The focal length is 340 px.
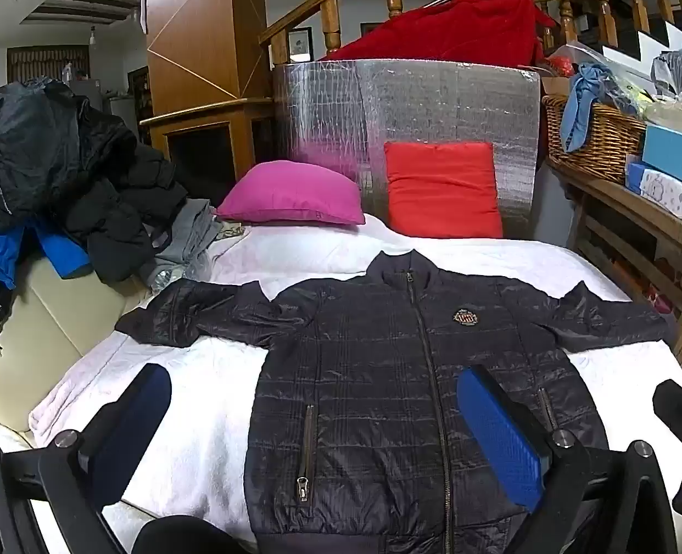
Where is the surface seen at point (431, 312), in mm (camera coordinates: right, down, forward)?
(174, 68, 629)

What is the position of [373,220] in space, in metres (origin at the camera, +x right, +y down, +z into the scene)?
(0.098, -0.168, 0.992)

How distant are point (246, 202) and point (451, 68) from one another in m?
0.87

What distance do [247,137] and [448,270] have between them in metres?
0.79

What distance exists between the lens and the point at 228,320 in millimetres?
607

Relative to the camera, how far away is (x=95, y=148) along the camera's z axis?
525mm

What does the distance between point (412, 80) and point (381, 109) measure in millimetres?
163

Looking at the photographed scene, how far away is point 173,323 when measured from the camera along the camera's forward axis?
60.9 cm

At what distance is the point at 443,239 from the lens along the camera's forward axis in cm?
103.2

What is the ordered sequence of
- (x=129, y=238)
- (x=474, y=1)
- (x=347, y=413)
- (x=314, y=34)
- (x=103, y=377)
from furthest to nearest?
(x=314, y=34)
(x=474, y=1)
(x=129, y=238)
(x=103, y=377)
(x=347, y=413)

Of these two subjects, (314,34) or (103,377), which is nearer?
(103,377)

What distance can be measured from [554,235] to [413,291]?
98.4 centimetres

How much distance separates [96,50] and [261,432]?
5.56 meters

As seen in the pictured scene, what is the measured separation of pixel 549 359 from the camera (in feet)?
1.56

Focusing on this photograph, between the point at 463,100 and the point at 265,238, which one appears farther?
the point at 463,100

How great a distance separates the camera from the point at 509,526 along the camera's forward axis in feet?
0.91

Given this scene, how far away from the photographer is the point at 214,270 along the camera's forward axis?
884mm

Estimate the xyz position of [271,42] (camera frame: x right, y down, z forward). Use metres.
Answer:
(-0.258, -0.942, 1.088)

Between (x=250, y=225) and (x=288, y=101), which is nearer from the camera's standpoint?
(x=250, y=225)

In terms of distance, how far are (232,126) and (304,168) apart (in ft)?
1.03

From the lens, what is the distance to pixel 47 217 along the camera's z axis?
0.50m

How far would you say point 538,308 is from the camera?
0.61 metres

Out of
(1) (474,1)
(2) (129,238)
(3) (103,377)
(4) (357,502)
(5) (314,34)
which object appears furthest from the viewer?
(5) (314,34)
